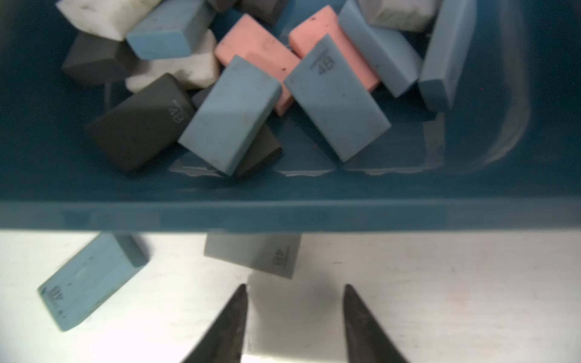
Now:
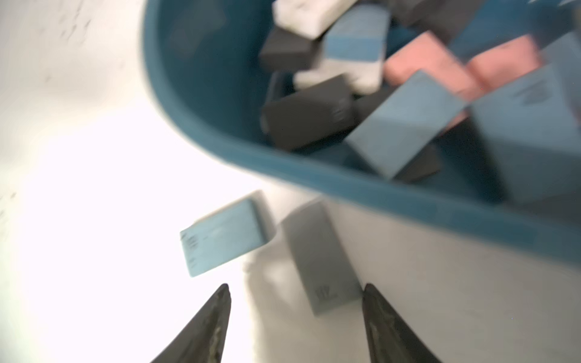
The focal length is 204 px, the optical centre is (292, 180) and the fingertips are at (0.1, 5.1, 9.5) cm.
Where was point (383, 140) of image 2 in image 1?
[212, 134]
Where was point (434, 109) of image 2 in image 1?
[253, 92]
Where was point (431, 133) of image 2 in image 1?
[254, 116]
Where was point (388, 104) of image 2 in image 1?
[212, 96]
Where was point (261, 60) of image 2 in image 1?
[70, 75]
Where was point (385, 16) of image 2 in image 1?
[197, 3]
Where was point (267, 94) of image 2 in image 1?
[105, 108]
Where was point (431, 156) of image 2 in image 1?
[269, 136]
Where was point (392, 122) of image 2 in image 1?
[218, 114]
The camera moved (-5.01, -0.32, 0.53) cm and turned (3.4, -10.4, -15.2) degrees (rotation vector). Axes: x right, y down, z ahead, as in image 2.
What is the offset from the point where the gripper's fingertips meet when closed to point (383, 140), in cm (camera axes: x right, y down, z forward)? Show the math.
Match in image 1: (212, 134)
Lens distortion: small
Corrected for the turn = (212, 134) rotated by (-3.4, 10.4, 15.2) degrees = (265, 135)
Parallax in x = 265 - 383 = -118 px
Pixels from centre = 265 - 292 = -27 px
Depth = (focal length × move right - pixels from centre × move ahead) / parallax = (204 × (-5.01) - (-27) × 0.53) / (-118) = (-1022.04 - (-14.31)) / (-118) = -1007.73 / (-118) = 8.5 cm
Right of the camera = (x - centre x) × depth / focal length = (383 - 292) × 8.5 / 204 = 3.8 cm
Down from the camera = (y - centre y) × depth / focal length = (140 - 180) × 8.5 / 204 = -1.7 cm
From the fingertips = (right, down, depth) - fingertips = (3.8, -1.7, 8.5) - (0.1, 5.1, 9.5) = (3.7, -6.8, -1.0) cm
Would closing now pinch that exact spot? no
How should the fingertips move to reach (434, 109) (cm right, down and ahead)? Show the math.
Match in image 1: (253, 92)
Lens distortion: small
Corrected for the turn = (253, 92) rotated by (-3.4, 10.4, 15.2) degrees = (313, 104)
Parallax in x = 313 - 434 = -121 px
Pixels from centre = 313 - 292 = 21 px
Depth = (focal length × move right - pixels from centre × move ahead) / parallax = (204 × (-5.01) - 21 × 0.53) / (-121) = (-1022.04 - 11.13) / (-121) = -1033.17 / (-121) = 8.5 cm
Right of the camera ≈ 5.9 cm
Down from the camera ≈ -2.8 cm
From the fingertips = (right, down, depth) - fingertips = (5.9, -2.8, 8.5) - (0.1, 5.1, 9.5) = (5.8, -7.9, -1.0) cm
Would closing now pinch that exact spot? no
